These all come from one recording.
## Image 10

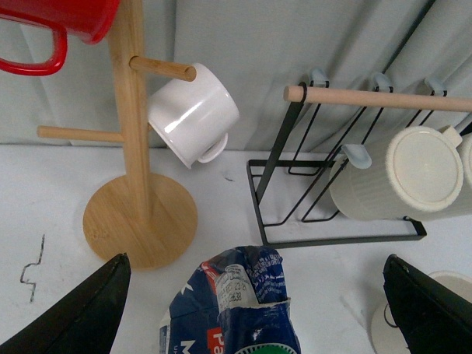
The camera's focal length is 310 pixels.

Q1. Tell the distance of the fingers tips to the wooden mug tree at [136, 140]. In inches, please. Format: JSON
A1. {"result_in": 6.8}

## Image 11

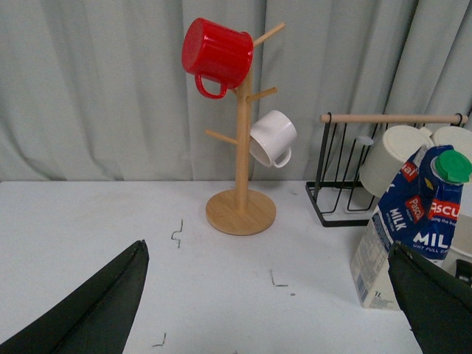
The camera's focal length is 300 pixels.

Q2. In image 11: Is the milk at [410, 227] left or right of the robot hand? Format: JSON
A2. {"result": "right"}

